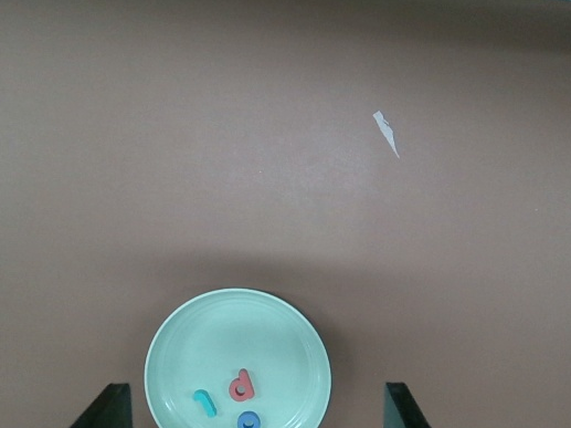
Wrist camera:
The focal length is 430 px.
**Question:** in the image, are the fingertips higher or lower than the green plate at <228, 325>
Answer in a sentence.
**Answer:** In the image, the fingertips appear lower than the green plate at <228, 325>.

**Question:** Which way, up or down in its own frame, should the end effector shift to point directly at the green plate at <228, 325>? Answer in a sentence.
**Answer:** Move down.

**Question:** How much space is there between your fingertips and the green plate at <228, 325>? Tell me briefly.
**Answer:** Roughly 0.312 m.

